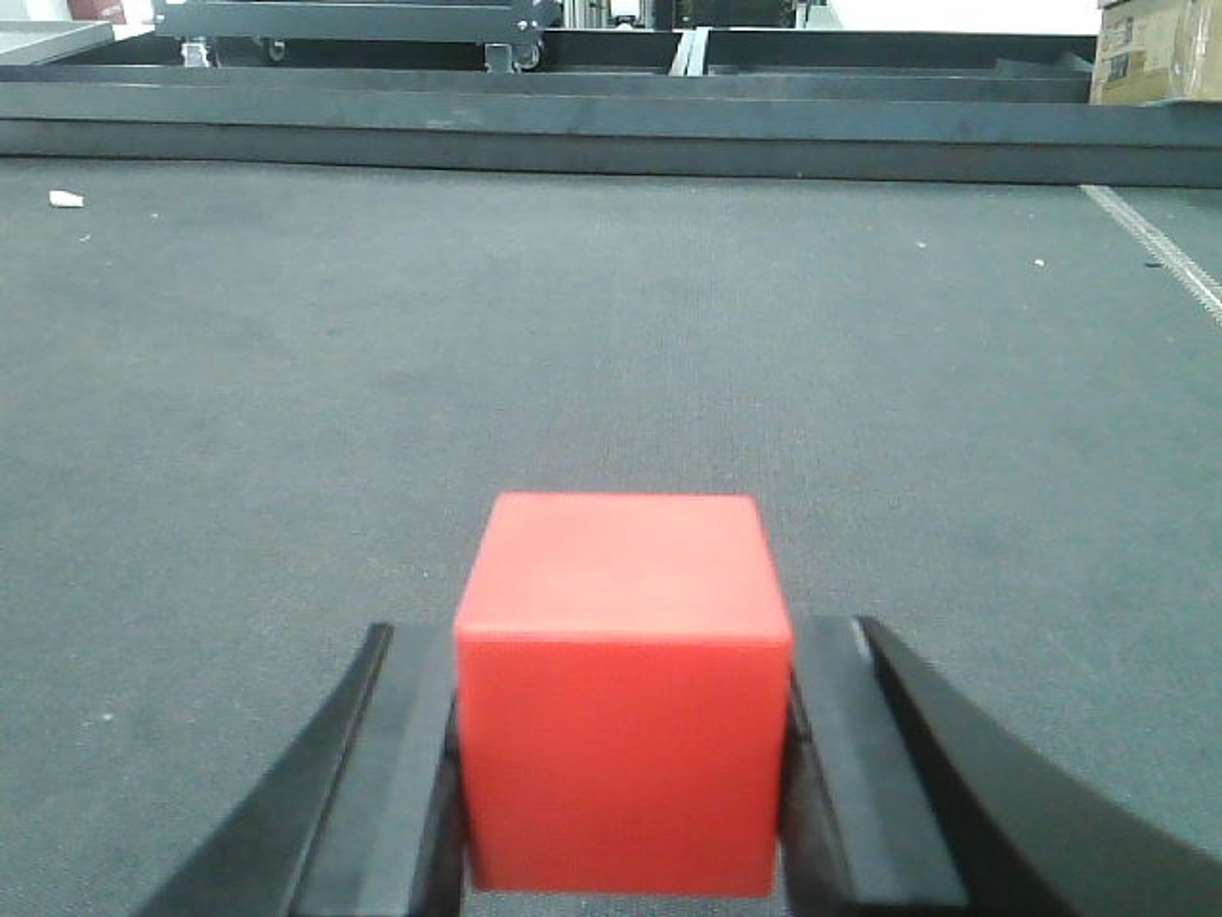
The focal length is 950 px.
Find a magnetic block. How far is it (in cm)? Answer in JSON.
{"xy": [625, 690], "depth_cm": 10.0}
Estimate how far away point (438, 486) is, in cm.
51.2
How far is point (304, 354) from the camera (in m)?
0.648
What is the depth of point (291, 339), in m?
0.668
